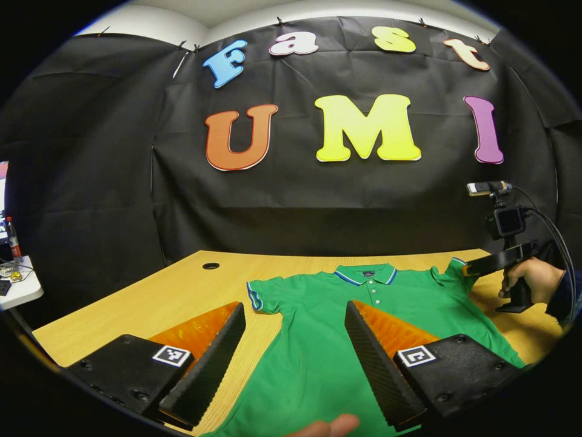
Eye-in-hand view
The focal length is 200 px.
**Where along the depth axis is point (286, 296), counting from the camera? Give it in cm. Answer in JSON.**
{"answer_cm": 38.9}

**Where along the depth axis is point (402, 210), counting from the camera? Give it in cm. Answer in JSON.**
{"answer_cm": 54.0}

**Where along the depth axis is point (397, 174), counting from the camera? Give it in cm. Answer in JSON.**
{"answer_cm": 52.7}

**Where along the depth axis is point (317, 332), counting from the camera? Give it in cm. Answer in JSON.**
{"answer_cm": 26.8}

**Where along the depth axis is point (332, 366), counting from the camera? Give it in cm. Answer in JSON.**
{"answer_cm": 18.7}

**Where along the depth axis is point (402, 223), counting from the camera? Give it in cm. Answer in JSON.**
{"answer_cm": 54.6}

